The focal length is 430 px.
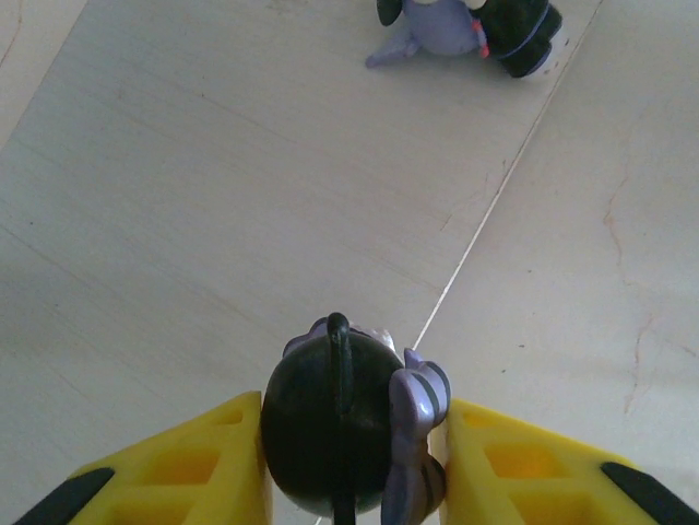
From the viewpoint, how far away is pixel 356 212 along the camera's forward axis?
0.490ft

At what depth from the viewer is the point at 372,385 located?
0.079 meters

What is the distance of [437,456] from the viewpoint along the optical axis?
0.085 metres

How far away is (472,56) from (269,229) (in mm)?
93

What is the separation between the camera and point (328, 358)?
8.3cm

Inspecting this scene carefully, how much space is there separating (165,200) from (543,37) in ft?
0.469

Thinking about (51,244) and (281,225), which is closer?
(281,225)

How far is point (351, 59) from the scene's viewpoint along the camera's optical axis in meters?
0.158

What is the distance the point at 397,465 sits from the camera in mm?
75

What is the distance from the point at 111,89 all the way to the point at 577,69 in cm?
21.2

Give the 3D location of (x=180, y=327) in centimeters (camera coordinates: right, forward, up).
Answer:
(-6.2, 15.8, -2.4)

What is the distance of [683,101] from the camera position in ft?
0.627

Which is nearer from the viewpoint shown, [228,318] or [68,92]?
[228,318]

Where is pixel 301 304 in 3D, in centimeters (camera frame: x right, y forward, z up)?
(-1.7, 14.9, -1.5)

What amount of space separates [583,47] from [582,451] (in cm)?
20.5

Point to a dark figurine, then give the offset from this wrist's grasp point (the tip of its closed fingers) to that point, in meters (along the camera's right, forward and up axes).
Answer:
(328, 427), offset (-0.005, -0.018, 0.006)

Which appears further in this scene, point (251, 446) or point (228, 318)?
point (228, 318)

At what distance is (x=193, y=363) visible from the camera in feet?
0.508
